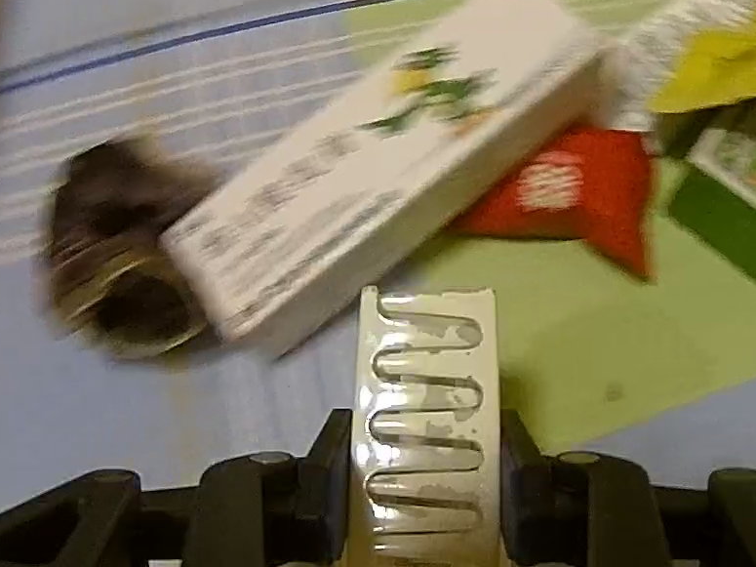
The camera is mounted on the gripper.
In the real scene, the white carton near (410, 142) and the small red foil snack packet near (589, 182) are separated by 5 cm, point to point.
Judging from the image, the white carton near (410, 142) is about 12 cm long.
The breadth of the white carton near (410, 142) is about 4 cm.
